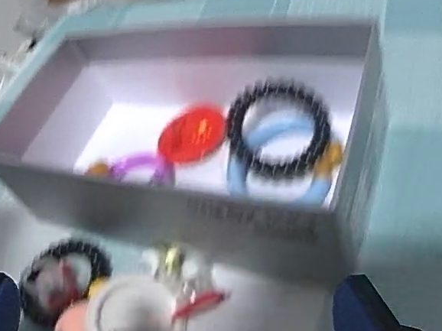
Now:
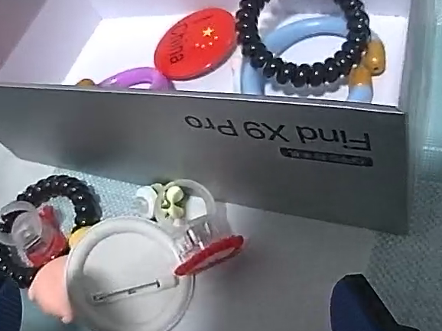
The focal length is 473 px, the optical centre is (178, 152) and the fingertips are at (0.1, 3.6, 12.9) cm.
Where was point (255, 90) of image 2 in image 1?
[238, 179]
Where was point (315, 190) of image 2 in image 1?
[279, 257]
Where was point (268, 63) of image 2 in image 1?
[249, 155]
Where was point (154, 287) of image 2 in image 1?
[155, 328]
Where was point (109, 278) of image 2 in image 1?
[120, 322]
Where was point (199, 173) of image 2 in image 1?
[192, 241]
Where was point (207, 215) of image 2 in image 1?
[198, 273]
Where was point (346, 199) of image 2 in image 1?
[303, 264]
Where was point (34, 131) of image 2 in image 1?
[55, 199]
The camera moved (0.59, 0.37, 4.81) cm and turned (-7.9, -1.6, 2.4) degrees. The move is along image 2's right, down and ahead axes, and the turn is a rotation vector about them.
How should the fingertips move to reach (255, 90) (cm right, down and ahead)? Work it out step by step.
Same point in image 1: (238, 179)
Lens distortion: too large to triangulate
Depth by eye ≈ 17.3 cm
Right of the camera = (x − centre x) × depth / focal length = (255 − 178) × 17.3 / 473 = 2.8 cm
Down from the camera = (y − centre y) × depth / focal length = (90 − 152) × 17.3 / 473 = -2.3 cm
From the fingertips = (right, down, depth) − fingertips = (2.8, -2.3, 17.3) − (0.1, 3.6, 12.9) = (2.7, -5.9, 4.4) cm
Between the fingers? no
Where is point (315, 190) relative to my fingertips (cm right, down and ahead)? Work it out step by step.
Same point in image 1: (279, 257)
Lens distortion: small
Corrected for the turn = (279, 257) rotated by (7.9, 1.6, -2.4) degrees = (294, 186)
Disparity in x = 294 − 315 = -21 px
Pixels from centre = 294 − 178 = 116 px
Depth = (focal length × move right − pixels from centre × move ahead) / disparity = (473 × 0.59 − 116 × 4.81) / (-21) = (279.07 − 557.96) / (-21) = -278.89 / (-21) = 13.3 cm
Right of the camera ≈ 4.0 cm
Down from the camera ≈ 1.1 cm
From the fingertips = (right, down, depth) − fingertips = (4.0, 1.1, 13.3) − (0.1, 3.6, 12.9) = (3.9, -2.5, 0.4) cm
Between the fingers? no
